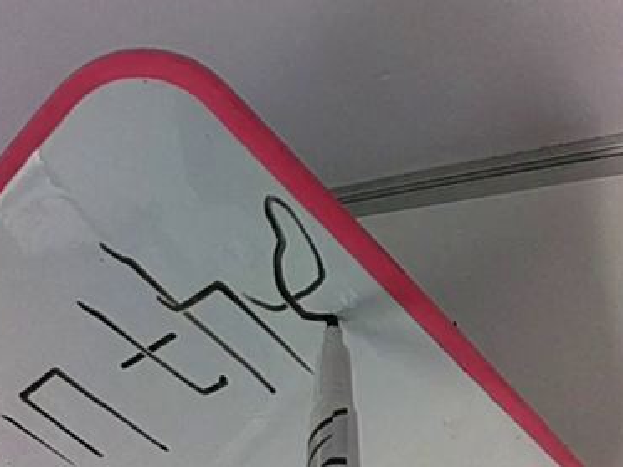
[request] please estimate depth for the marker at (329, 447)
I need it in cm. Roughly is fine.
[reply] ~10 centimeters.
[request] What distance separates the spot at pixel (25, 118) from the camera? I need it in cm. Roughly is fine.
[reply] ~61 centimeters.
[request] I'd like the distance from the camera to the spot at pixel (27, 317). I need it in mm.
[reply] ~141 millimeters.
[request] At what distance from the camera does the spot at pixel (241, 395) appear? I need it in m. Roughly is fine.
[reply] ~0.16 meters.
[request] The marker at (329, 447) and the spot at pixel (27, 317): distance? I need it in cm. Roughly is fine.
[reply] ~9 centimeters.
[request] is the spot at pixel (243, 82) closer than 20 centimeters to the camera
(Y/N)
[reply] N.
